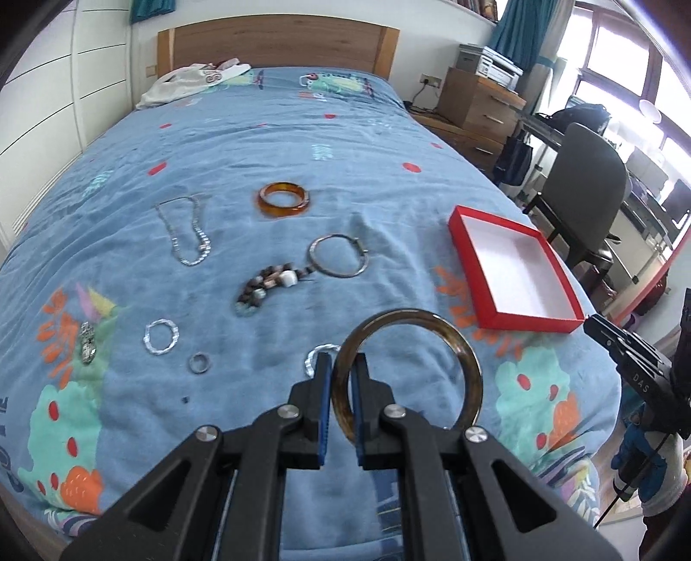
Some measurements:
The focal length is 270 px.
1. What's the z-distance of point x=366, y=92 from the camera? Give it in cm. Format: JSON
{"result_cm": 105.9}
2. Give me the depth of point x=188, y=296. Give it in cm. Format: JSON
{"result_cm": 25.3}
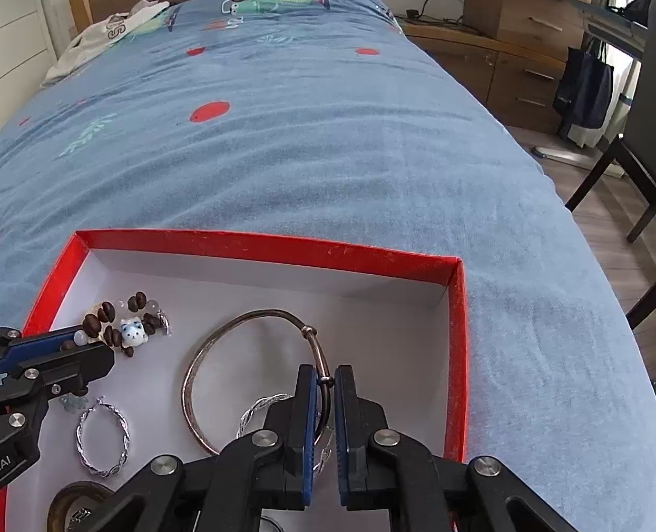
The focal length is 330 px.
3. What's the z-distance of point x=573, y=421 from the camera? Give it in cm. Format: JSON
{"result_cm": 10.8}
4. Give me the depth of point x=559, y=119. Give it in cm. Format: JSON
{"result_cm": 121.1}
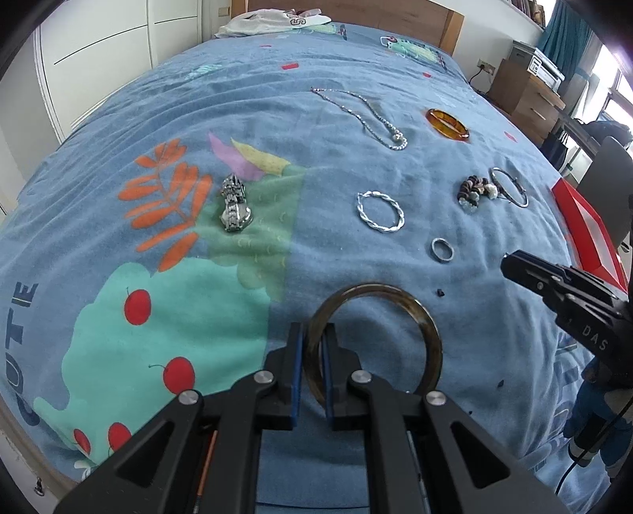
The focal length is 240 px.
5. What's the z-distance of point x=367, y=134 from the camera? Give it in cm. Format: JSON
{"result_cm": 23.2}
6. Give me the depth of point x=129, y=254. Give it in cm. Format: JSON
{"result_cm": 13.7}
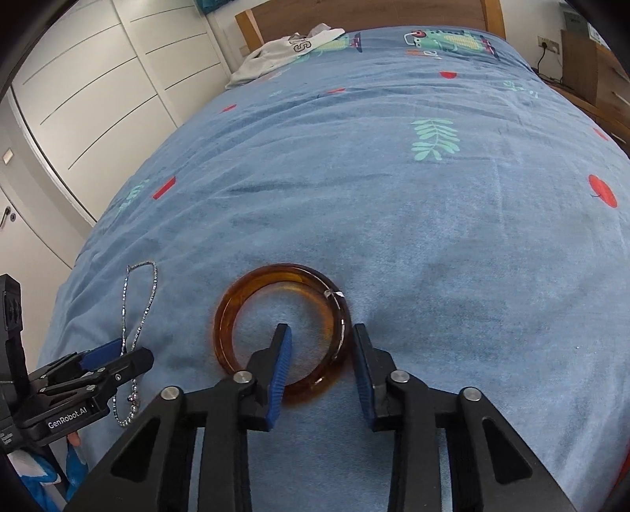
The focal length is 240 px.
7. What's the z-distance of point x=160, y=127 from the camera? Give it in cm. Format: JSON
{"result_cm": 91.9}
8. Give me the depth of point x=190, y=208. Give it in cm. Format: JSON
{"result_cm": 21.9}
